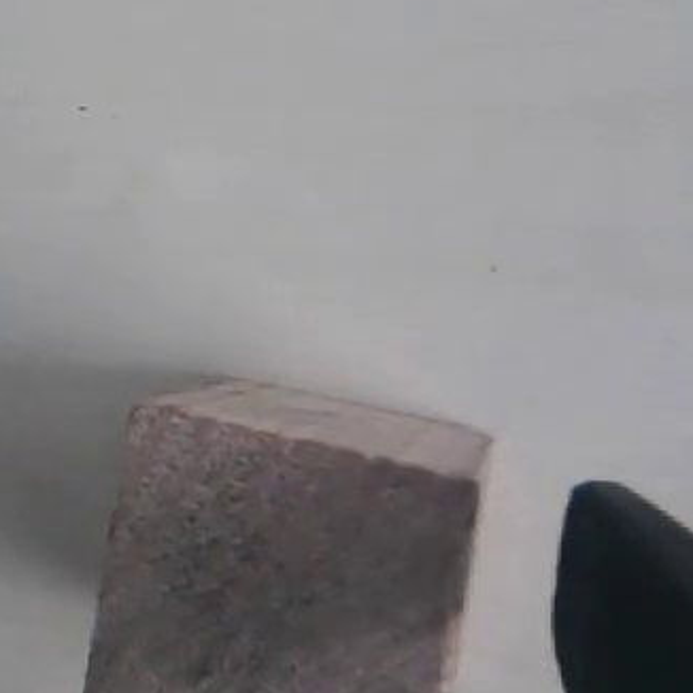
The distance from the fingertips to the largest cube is 1.1 inches.
